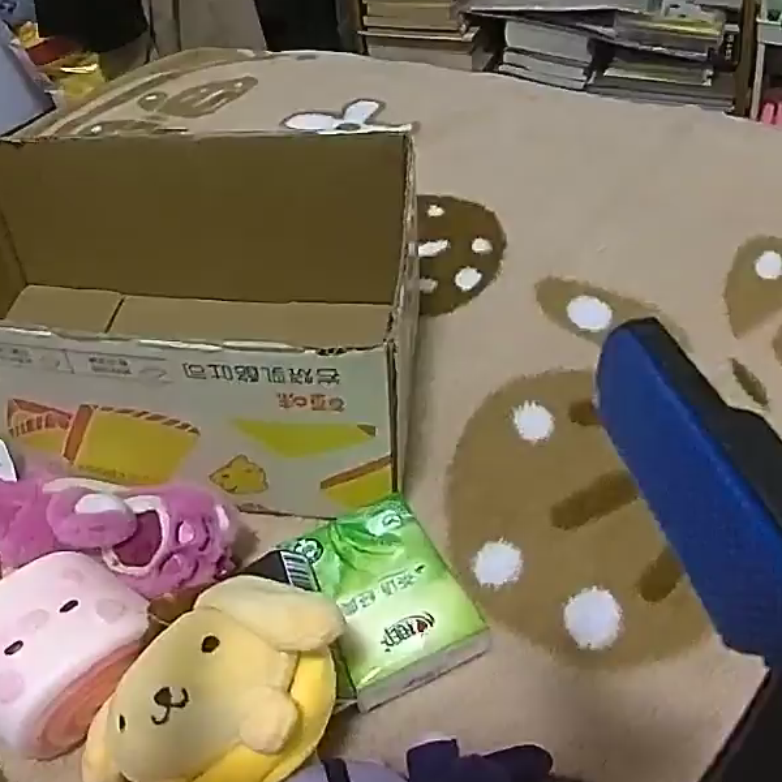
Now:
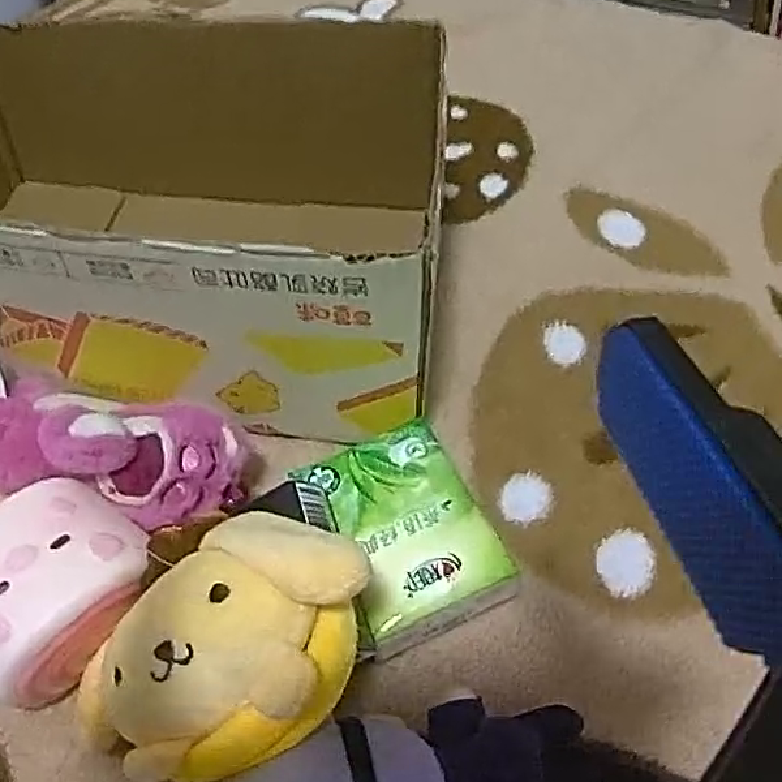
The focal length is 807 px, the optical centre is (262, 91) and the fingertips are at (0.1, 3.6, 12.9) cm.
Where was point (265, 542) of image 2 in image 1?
[250, 599]
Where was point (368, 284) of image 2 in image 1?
[339, 374]
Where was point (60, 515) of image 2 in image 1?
[68, 583]
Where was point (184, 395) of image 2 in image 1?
[179, 478]
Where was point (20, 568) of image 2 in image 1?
[32, 630]
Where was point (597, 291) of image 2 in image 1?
[565, 372]
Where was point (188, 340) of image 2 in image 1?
[181, 428]
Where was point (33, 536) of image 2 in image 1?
[43, 602]
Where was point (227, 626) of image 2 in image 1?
[217, 672]
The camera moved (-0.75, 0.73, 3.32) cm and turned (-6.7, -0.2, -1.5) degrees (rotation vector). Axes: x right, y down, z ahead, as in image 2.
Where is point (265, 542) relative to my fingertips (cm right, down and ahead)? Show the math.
Same point in image 1: (250, 599)
Lens distortion: too large to triangulate
Depth by eye ≈ 18.9 cm
Right of the camera ≈ 0.1 cm
Down from the camera ≈ 11.9 cm
Offset = (right, down, depth) − fingertips = (0.1, 11.9, 18.9) − (0.1, 3.6, 12.9) = (0.0, 8.3, 6.0) cm
Between the fingers? no
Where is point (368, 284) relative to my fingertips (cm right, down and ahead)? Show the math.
Same point in image 1: (339, 374)
Lens distortion: small
Corrected for the turn = (339, 374) rotated by (6.7, 0.2, 1.5) degrees = (333, 274)
Shift in x = 333 − 368 = -35 px
Pixels from centre = 333 − 262 = 71 px
Depth = (focal length × move right − pixels from centre × move ahead) ÷ shift = (807 × (-0.75) − 71 × 3.32) ÷ (-35) = (-605.25 − 235.72) ÷ (-35) = -840.97 ÷ (-35) = 24.0 cm
Right of the camera ≈ 3.2 cm
Down from the camera ≈ 5.9 cm
Offset = (right, down, depth) − fingertips = (3.2, 5.9, 24.0) − (0.1, 3.6, 12.9) = (3.1, 2.3, 11.1) cm
Between the fingers? no
